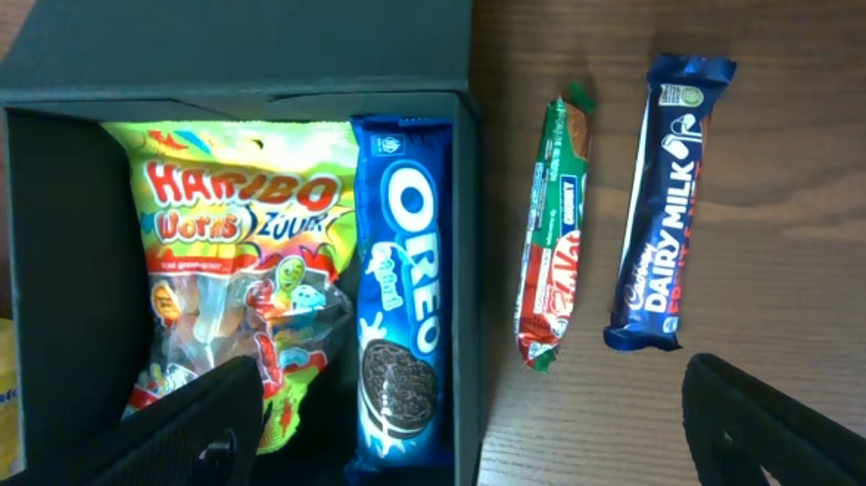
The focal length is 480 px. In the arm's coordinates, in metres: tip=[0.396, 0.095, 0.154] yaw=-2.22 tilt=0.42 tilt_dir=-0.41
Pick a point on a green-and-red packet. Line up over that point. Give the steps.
Green-and-red packet: pixel (557, 192)
Going straight down, the gripper lands at: (500, 276)
Gap right in the picture ≈ 0.028 m
Gap up in the picture ≈ 0.044 m
Picture right, in the arm's axes = (cos(yaw), sin(yaw)) = (cos(-2.22), sin(-2.22)) = (-0.605, -0.797)
Picture up, in the arm's axes = (-sin(yaw), cos(yaw)) = (0.797, -0.605)
Move = gap right · picture right + gap up · picture up = 0.028 · (-0.605, -0.797) + 0.044 · (0.797, -0.605) = (0.018, -0.049) m
New position = tip + move = (0.396, 0.095) + (0.018, -0.049) = (0.414, 0.046) m
Length of the move = √(0.018² + (-0.049)²) = 0.052 m
Lined up before the move (within 0.02 m)? 0.052 ≥ 0.02, so no
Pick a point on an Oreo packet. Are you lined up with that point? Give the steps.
Oreo packet: pixel (404, 168)
Going straight down, the gripper lands at: (500, 276)
Gap right in the picture ≈ -0.044 m
Gap up in the picture ≈ 0.055 m
Picture right, in the arm's axes = (cos(yaw), sin(yaw)) = (cos(-2.22), sin(-2.22)) = (-0.605, -0.797)
Picture up, in the arm's axes = (-sin(yaw), cos(yaw)) = (0.797, -0.605)
Move = gap right · picture right + gap up · picture up = -0.044 · (-0.605, -0.797) + 0.055 · (0.797, -0.605) = (0.070, 0.002) m
New position = tip + move = (0.396, 0.095) + (0.070, 0.002) = (0.466, 0.097) m
Length of the move = √(0.070² + 0.002²) = 0.070 m
Lined up (within 0.02 m)? 0.070 ≥ 0.02, so no
